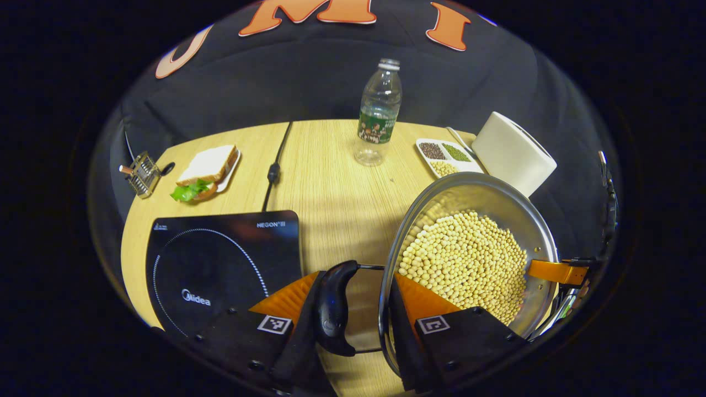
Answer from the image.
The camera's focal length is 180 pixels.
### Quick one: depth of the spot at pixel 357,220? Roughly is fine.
0.27 m

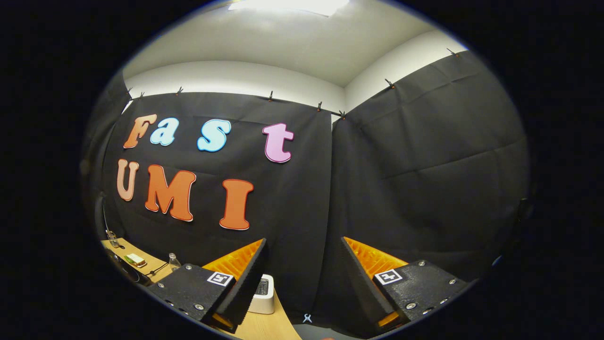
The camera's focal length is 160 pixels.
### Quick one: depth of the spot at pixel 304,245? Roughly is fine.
0.74 m

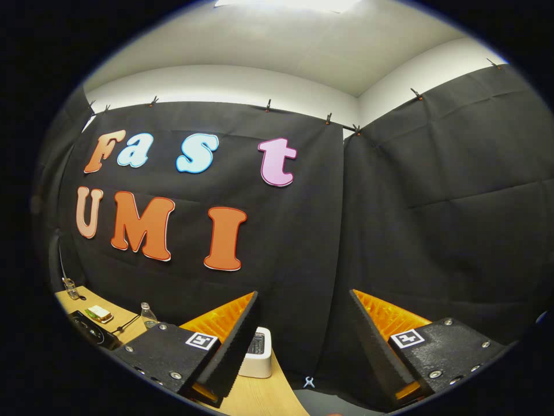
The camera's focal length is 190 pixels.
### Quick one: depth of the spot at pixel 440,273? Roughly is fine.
0.35 m

